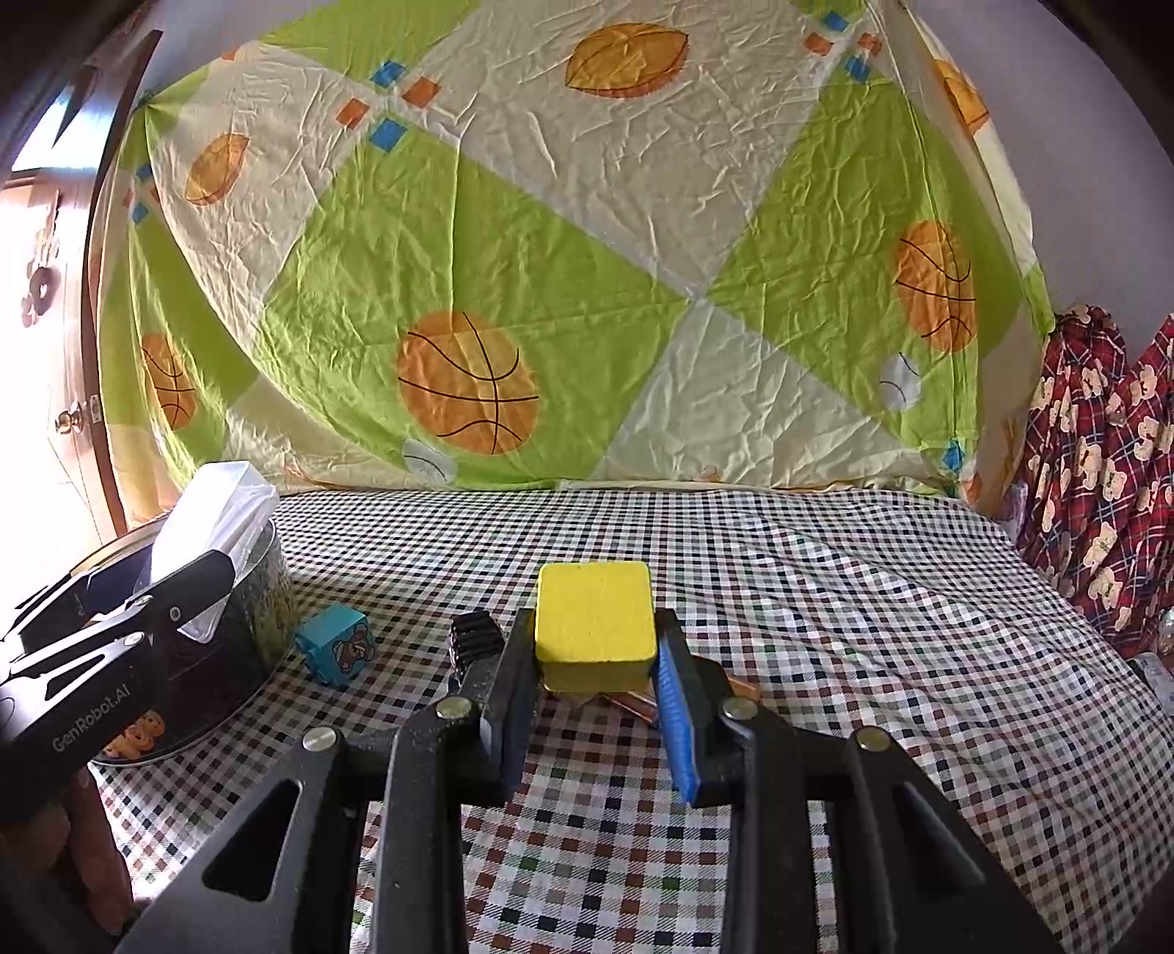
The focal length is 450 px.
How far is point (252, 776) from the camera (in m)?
0.148
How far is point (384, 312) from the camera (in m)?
0.414
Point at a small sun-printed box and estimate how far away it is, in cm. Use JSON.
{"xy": [336, 641], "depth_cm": 22.0}
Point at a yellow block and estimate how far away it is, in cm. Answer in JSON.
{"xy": [593, 621], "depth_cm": 10.8}
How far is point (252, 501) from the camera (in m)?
0.151
